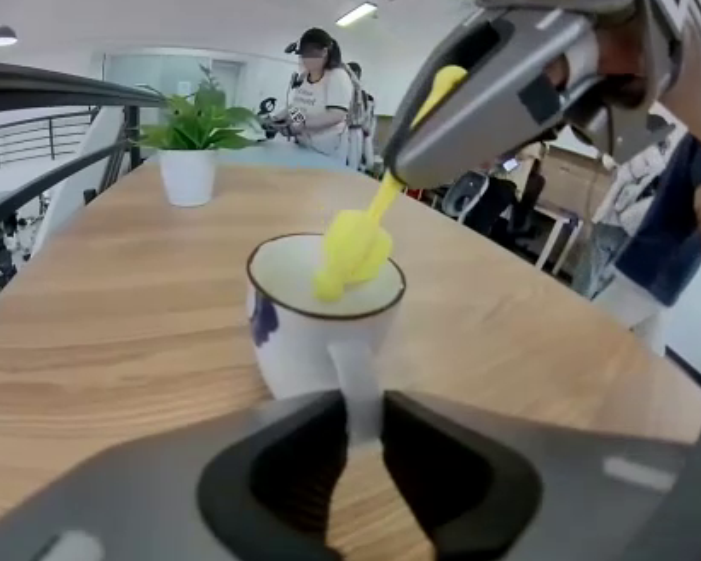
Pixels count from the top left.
Q1. Which would the camera see as farther away: the yellow brush at 357,253 or the spot at pixel 241,188? Return JSON.
A1. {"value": "spot at pixel 241,188"}

Q2. how far is it the spot at pixel 504,254 to the yellow brush at 357,253
Measure in cm. Return JSON.
A2. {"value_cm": 48.8}

Q3. Which object has the greater depth, the spot at pixel 173,207 or the spot at pixel 401,121? Return JSON.
A3. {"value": "spot at pixel 173,207"}

Q4. how far between the spot at pixel 241,188 and the spot at pixel 370,60
Measure in cm. Return JSON.
A4. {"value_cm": 579.7}

Q5. Find the distance between the spot at pixel 504,254 and the camera. Measure in cm. Return JSON.
A5. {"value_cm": 50.4}

Q6. the depth at the spot at pixel 563,324? Measure in cm. Return JSON.
A6. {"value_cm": 30.3}

